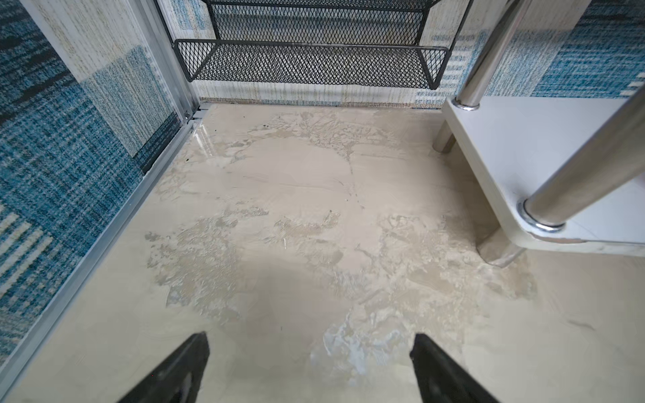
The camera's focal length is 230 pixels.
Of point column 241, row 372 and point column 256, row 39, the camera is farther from point column 256, row 39.
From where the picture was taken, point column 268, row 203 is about 0.27m away.
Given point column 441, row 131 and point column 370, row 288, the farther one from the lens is point column 441, row 131.
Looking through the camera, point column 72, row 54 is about 0.26m away.
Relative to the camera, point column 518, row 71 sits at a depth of 0.38m.
